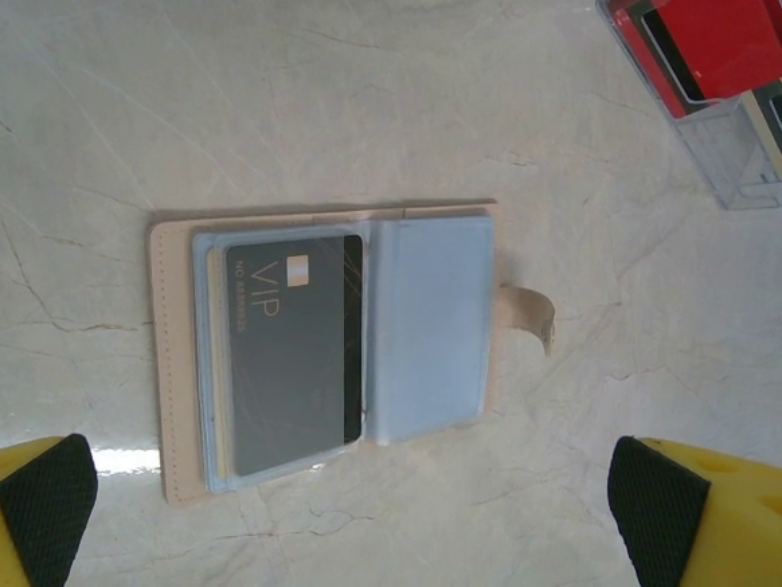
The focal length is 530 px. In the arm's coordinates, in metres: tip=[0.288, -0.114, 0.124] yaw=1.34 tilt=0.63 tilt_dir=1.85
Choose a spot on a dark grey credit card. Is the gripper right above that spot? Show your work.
Dark grey credit card: pixel (296, 290)
Where the gripper would land: (181, 327)
Gap right in the image ≈ 0.038 m
Gap up in the image ≈ 0.011 m
Image right, in the arm's axes = (cos(yaw), sin(yaw)) = (cos(1.34), sin(1.34)) = (0.229, 0.973)
Image up, in the arm's axes = (-sin(yaw), cos(yaw)) = (-0.973, 0.229)
Move = gap right × image right + gap up × image up = 0.038 × (0.229, 0.973) + 0.011 × (-0.973, 0.229) = (-0.002, 0.039) m
Target = tip + move = (0.288, -0.114) + (-0.002, 0.039) = (0.286, -0.075) m
Length of the move = √((-0.002)² + 0.039²) = 0.039 m
Lined up (within 0.02 m)? 0.039 ≥ 0.02, so no
